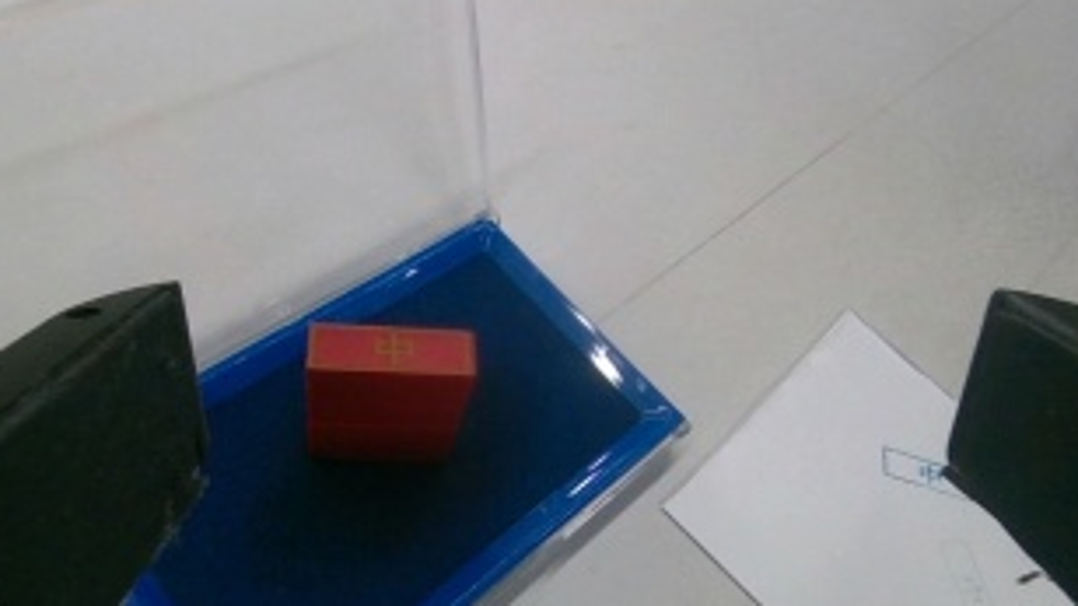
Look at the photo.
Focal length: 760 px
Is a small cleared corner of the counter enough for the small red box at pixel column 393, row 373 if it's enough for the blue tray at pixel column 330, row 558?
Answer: yes
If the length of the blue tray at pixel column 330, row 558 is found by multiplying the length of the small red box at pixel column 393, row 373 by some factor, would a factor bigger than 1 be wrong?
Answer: no
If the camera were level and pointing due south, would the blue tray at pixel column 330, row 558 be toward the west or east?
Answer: east
